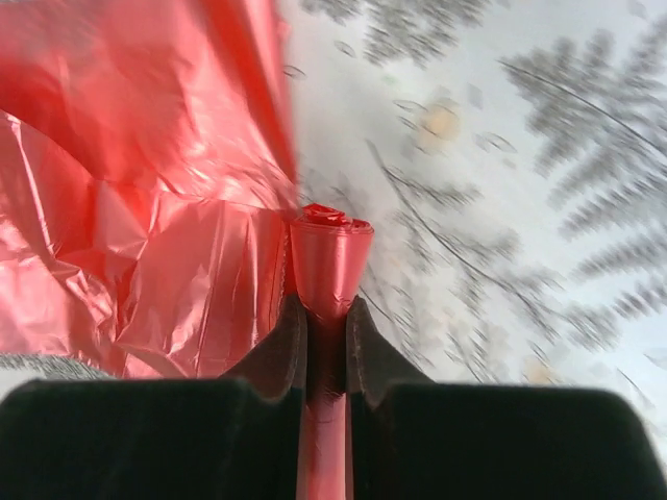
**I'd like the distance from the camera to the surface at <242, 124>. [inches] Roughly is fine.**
About 6 in.

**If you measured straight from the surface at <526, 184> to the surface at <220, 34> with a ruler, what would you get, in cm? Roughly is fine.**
About 12 cm.

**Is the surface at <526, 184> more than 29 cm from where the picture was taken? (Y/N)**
N.

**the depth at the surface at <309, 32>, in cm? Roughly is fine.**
About 14 cm.

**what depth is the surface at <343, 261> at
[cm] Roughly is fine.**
About 12 cm.

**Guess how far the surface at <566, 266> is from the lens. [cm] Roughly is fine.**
About 15 cm.

